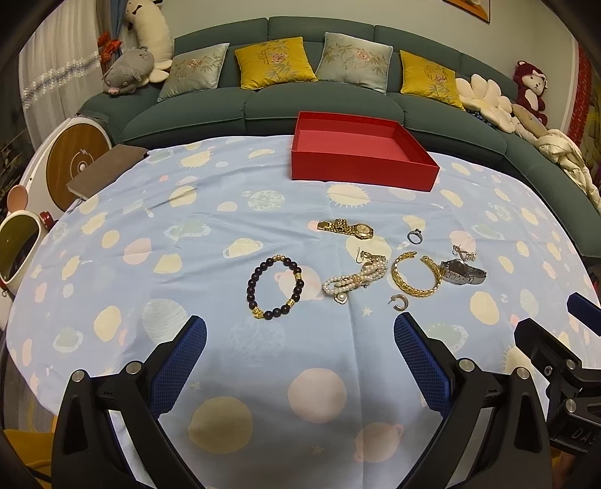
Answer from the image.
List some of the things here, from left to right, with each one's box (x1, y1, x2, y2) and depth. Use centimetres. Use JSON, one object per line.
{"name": "yellow pillow", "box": [235, 37, 317, 90], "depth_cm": 95.5}
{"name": "dark beaded bracelet", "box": [247, 255, 305, 320], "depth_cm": 20.7}
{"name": "red box", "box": [291, 112, 439, 191], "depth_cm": 43.8}
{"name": "gold wristwatch", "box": [317, 219, 374, 239], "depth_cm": 27.6}
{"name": "pearl bracelet", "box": [322, 251, 388, 304], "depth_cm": 22.1}
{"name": "gold bangle", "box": [391, 251, 441, 298], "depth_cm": 22.2}
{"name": "yellow pillow", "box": [400, 50, 465, 111], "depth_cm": 93.9}
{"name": "silver wristwatch", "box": [439, 259, 486, 285], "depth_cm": 22.1}

